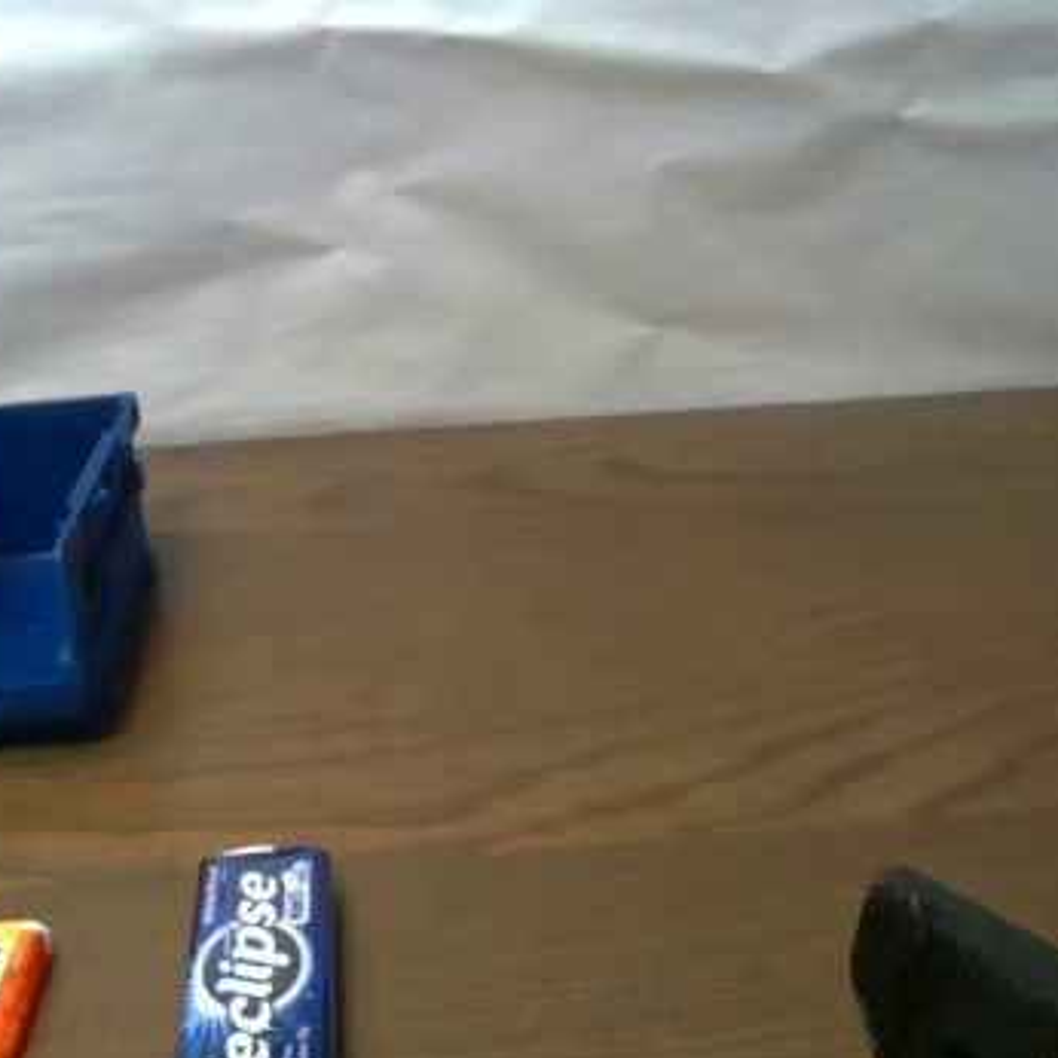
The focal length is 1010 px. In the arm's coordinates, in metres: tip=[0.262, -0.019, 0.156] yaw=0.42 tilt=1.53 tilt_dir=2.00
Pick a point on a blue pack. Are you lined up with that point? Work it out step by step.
Blue pack: pixel (255, 976)
Going straight down, the gripper lands: below the picture
Gap right in the picture ~ -0.046 m
Gap up in the picture ~ 0.097 m
Picture right, in the arm's axes = (cos(yaw), sin(yaw)) = (cos(0.42), sin(0.42)) = (0.913, 0.408)
Picture up, in the arm's axes = (-sin(yaw), cos(yaw)) = (-0.408, 0.913)
Move = gap right * picture right + gap up * picture up = -0.046 * (0.913, 0.408) + 0.097 * (-0.408, 0.913) = (-0.082, 0.070) m
Target = tip + move = (0.262, -0.019) + (-0.082, 0.070) = (0.180, 0.051) m
Length of the move = sqrt((-0.082)**2 + 0.070**2) = 0.108 m
Lined up (within 0.02 m)? 0.108 >= 0.02, so no
